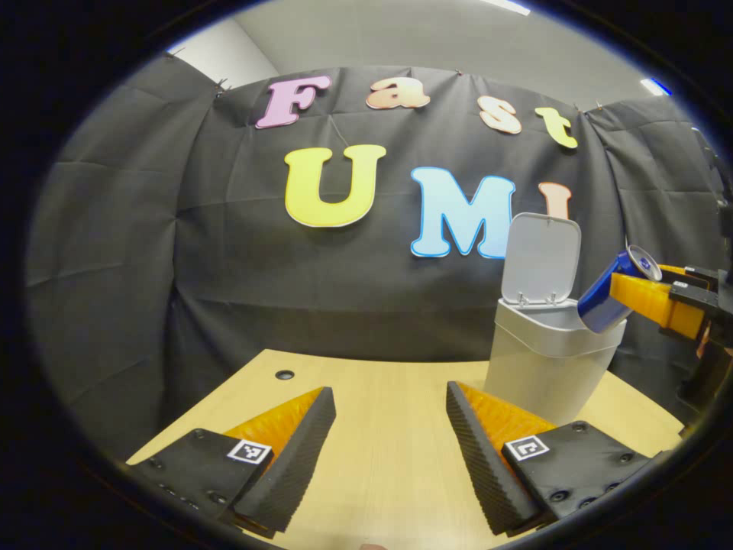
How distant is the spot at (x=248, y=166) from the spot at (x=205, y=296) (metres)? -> That's roughly 0.61 m.
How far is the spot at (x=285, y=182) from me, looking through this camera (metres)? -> It's about 0.76 m away.
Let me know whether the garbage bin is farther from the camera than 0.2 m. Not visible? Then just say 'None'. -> Yes.
